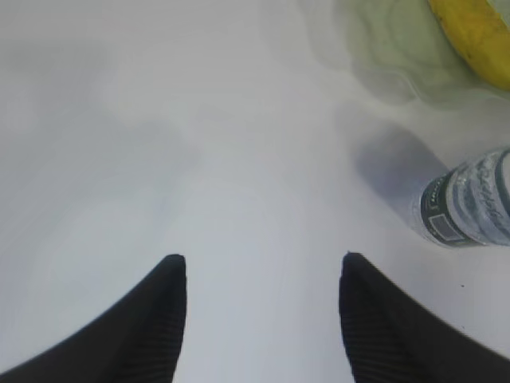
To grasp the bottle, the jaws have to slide right.
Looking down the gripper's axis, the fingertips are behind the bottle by 13 cm.
